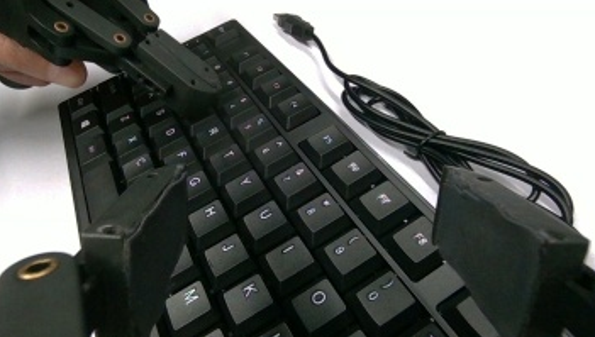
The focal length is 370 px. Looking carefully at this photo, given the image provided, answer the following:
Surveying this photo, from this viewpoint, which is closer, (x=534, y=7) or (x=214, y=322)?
(x=214, y=322)

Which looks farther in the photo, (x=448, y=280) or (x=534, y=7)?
(x=534, y=7)

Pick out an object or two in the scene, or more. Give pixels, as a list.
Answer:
- cable [426, 136]

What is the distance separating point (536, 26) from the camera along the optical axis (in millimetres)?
228

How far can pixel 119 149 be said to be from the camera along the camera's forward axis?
0.599 feet

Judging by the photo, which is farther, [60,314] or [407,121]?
[407,121]

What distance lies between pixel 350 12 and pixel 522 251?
0.236 meters

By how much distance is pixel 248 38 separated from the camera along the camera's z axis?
0.232 metres

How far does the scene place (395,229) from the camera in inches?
5.32

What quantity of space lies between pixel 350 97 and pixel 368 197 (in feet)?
0.268

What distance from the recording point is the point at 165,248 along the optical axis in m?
0.072

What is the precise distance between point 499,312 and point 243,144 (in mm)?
124

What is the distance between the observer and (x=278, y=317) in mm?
122

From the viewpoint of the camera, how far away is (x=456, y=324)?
11.3cm

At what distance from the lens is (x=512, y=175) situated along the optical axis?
6.08 inches

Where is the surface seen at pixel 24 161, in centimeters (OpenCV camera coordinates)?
(-16.6, -0.4, 21.3)

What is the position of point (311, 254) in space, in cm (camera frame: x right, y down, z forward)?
(0.5, 3.0, 13.1)

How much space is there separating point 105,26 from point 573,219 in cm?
21.1
